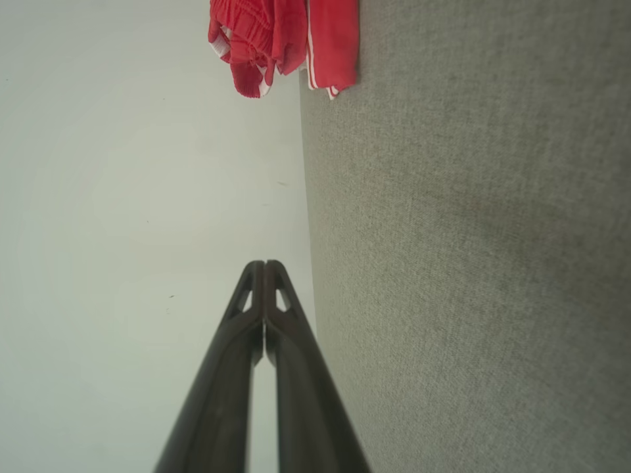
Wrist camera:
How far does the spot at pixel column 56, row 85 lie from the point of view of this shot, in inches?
15.4 in

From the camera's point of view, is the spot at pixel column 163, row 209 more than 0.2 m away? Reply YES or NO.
YES

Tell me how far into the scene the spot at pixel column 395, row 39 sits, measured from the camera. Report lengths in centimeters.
16.2 cm

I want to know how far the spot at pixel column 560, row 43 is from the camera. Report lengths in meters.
0.094 m

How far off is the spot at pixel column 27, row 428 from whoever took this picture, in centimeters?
65.1 cm

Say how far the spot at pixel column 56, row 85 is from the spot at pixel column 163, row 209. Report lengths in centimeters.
22.4 cm

